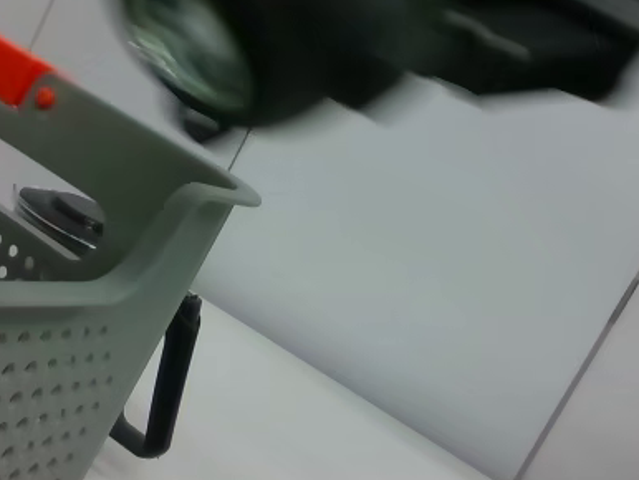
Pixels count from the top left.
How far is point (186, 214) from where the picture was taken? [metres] 0.303 meters.
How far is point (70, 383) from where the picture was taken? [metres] 0.307 meters.
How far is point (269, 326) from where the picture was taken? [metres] 0.975 meters.
